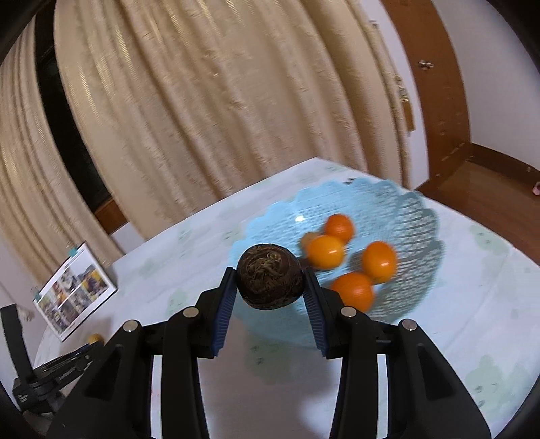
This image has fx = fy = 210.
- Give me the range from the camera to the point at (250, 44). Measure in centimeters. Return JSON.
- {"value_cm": 54.1}
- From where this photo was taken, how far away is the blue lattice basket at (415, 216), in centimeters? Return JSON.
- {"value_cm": 17.3}
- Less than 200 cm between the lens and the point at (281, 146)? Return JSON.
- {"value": true}
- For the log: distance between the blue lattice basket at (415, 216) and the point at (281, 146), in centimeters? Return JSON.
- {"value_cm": 65.8}
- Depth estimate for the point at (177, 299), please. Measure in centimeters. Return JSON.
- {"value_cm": 28.7}
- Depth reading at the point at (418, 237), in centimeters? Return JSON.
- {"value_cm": 16.2}
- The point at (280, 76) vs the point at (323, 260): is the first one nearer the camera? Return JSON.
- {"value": false}
